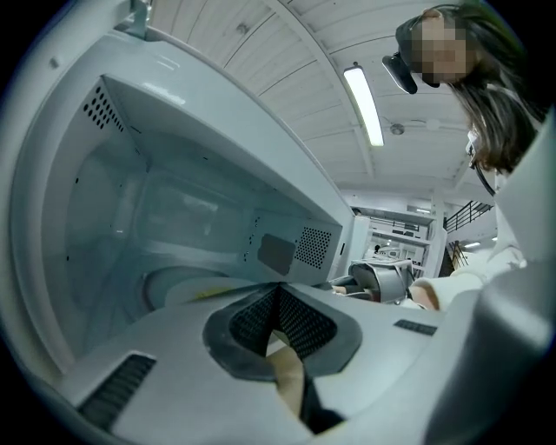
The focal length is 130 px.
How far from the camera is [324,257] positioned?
226 millimetres

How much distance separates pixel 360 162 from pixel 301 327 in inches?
142.23

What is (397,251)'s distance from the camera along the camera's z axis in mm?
2010

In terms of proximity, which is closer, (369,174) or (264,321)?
(264,321)

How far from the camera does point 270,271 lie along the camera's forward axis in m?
0.305

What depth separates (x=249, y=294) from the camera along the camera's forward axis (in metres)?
0.082

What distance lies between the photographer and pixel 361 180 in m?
3.407

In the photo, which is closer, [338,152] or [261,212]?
[261,212]

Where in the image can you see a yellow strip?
[211,293]

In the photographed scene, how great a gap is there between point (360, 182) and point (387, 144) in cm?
173.5

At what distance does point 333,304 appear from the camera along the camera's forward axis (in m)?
0.067

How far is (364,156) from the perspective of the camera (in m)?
2.290

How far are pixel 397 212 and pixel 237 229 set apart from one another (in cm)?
311.0

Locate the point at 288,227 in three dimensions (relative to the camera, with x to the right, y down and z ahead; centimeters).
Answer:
(2.5, 1.5, 30.1)

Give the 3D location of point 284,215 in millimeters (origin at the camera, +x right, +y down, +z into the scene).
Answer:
(15, -12, 318)

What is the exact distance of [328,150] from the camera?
9.220 ft

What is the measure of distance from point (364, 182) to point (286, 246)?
4232mm
